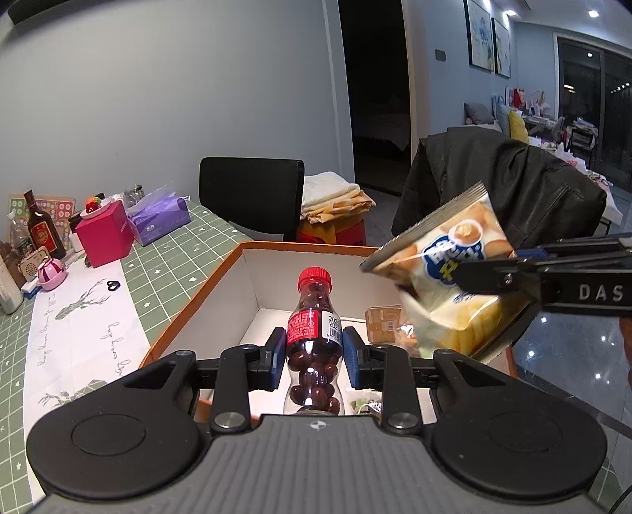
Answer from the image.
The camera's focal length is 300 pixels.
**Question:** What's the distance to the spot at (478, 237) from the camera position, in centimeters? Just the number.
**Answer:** 15.6

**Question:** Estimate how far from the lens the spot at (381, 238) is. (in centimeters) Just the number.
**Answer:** 198.2

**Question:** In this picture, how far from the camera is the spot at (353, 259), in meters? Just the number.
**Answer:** 0.332

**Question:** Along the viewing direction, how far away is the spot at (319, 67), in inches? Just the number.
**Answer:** 43.8

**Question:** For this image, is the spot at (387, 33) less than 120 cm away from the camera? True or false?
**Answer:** False.

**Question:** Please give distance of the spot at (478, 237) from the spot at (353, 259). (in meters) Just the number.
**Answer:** 0.184

